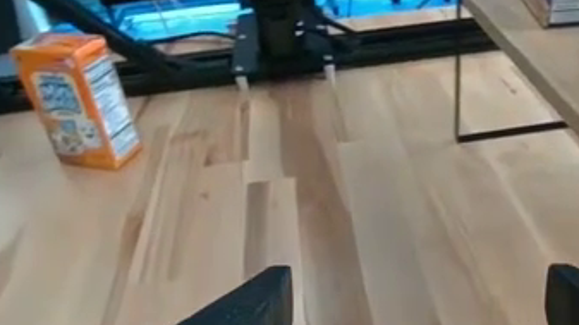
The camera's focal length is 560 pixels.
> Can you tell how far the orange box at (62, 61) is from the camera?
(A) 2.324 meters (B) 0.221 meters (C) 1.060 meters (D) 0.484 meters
(D) 0.484 meters
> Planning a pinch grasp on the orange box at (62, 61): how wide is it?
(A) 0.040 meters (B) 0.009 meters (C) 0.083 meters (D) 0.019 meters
(C) 0.083 meters
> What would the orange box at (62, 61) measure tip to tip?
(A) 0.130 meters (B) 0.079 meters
(A) 0.130 meters
